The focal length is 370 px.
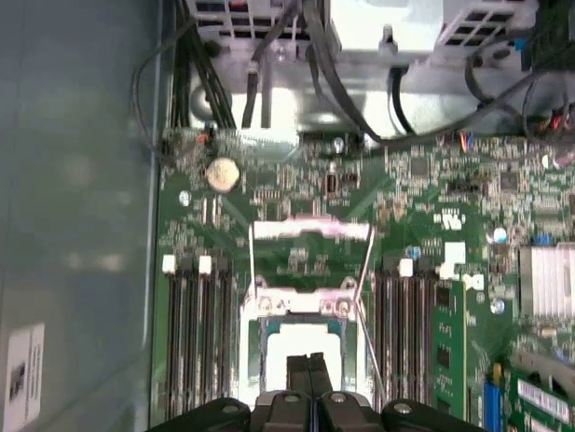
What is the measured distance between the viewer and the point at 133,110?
0.193m

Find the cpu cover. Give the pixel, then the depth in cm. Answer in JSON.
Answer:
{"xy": [302, 306], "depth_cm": 21.9}

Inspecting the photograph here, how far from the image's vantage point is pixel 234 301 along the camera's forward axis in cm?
22.2

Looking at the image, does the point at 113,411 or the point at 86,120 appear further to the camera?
the point at 113,411

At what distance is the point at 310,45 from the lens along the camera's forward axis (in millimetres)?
246

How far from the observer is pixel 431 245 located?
23.0 centimetres

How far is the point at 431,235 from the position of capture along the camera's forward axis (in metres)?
0.230

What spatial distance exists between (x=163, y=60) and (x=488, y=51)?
218mm

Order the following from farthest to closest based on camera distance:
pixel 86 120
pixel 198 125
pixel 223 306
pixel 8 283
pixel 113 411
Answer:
1. pixel 198 125
2. pixel 223 306
3. pixel 113 411
4. pixel 86 120
5. pixel 8 283

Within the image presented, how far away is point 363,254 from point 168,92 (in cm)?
16.5

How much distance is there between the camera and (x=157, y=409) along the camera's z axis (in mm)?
215

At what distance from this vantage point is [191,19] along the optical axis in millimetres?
222

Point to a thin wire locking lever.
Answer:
[362, 273]

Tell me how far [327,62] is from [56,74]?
4.30 inches

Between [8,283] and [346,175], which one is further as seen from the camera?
[346,175]

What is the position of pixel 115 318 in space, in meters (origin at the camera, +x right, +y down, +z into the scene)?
(-0.082, 0.049, 0.175)

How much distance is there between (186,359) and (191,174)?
0.112 metres

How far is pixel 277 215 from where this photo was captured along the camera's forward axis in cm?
22.9

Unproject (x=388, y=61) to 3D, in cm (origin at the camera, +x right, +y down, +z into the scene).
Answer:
(4.4, -6.8, 16.3)

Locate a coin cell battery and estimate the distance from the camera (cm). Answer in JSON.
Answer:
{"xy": [223, 174], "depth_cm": 22.4}
